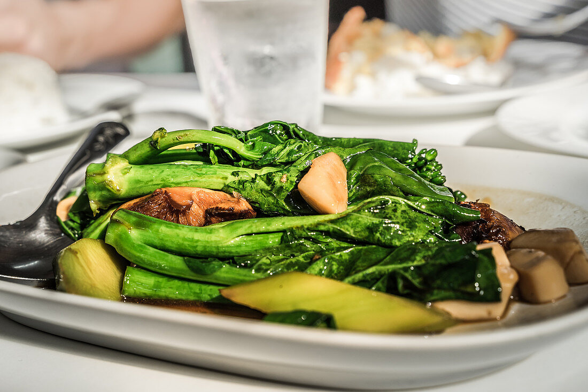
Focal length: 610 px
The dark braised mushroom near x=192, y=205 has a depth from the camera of 9.9 inches.
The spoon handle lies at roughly 12.4 inches from the camera.
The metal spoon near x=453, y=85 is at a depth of 18.3 inches.
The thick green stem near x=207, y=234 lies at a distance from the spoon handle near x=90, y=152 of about 4.4 inches.
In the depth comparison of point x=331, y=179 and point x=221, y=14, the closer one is point x=331, y=179.
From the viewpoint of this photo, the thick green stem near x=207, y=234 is 9.3 inches away.
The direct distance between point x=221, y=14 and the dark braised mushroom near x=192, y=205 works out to 6.0 inches.
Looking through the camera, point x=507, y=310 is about 8.2 inches away.
